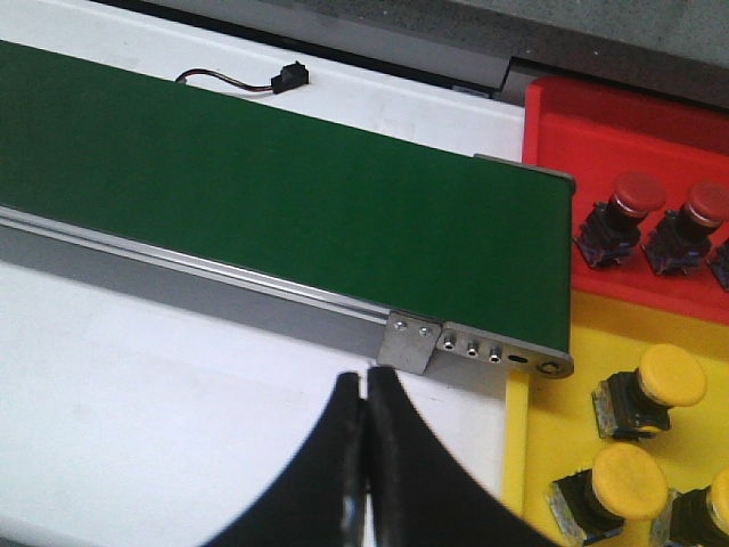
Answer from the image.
**If you were aiming the camera, would you swing it left or right to put the red tray at [596, 131] dead centre?**
right

**If the camera were level and pointing due south, would the yellow button at [629, 481] be toward the east or west?**
west

**A horizontal scan of the image sees the long green conveyor belt at [434, 236] before the yellow button at [629, 481]. At which edge, right or left, does the scan finish?**
right

